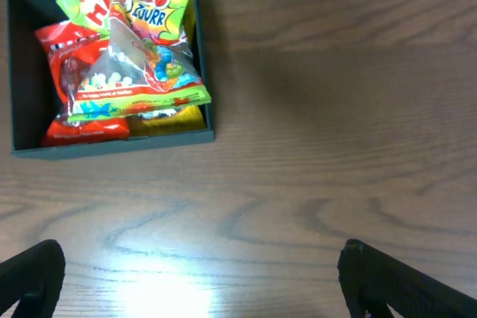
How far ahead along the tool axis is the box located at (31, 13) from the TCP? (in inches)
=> 11.5
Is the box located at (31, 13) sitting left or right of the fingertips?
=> left
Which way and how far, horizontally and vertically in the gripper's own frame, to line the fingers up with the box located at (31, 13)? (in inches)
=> left: 7.6, up: 3.4
